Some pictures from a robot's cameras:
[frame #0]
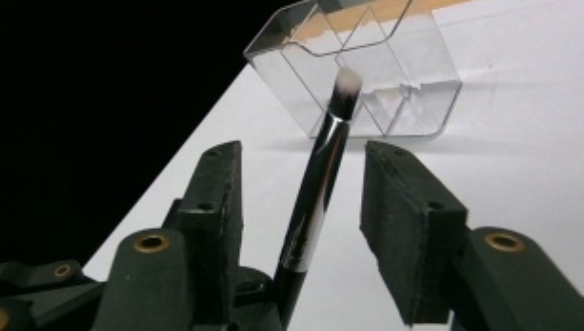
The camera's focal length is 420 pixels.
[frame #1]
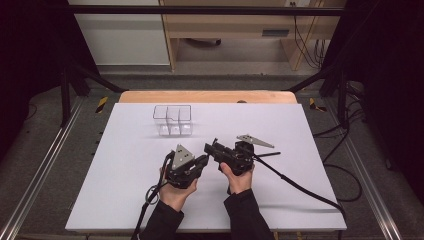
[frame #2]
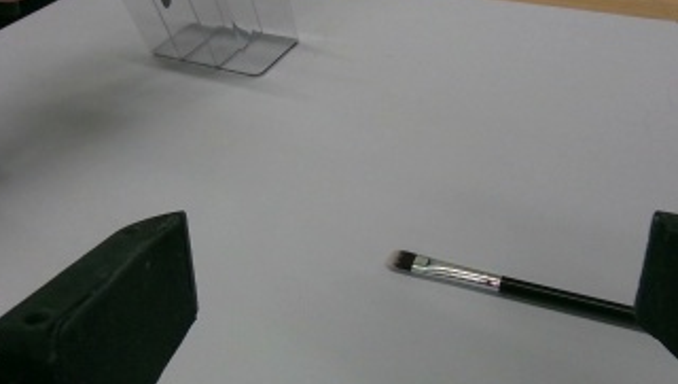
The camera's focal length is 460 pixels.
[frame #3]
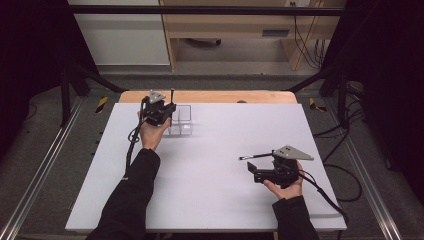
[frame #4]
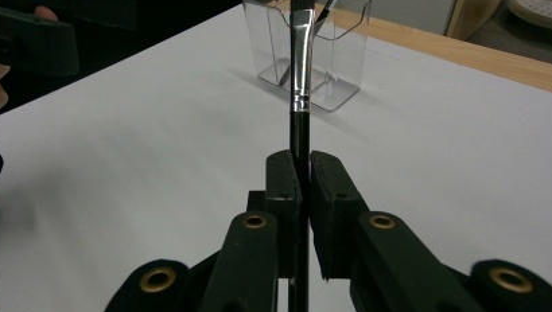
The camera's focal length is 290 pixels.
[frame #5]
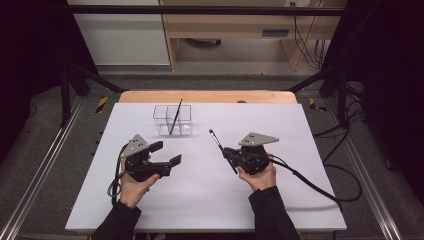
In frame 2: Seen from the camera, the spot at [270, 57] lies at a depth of 0.36 m.
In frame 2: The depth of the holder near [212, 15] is 0.33 m.
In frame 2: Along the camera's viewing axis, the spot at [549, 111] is 0.28 m out.
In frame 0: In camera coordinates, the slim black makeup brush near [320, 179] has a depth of 0.09 m.
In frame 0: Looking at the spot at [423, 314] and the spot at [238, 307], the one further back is the spot at [238, 307].
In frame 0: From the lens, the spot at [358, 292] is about 0.25 m away.
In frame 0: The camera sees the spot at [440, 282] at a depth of 0.08 m.
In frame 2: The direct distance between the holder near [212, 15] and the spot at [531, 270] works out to 0.27 m.
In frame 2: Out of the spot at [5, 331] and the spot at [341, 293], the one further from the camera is the spot at [341, 293].
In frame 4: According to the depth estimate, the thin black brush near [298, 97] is 0.09 m from the camera.
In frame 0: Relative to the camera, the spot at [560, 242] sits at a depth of 0.20 m.
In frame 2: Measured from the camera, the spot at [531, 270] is 0.20 m away.
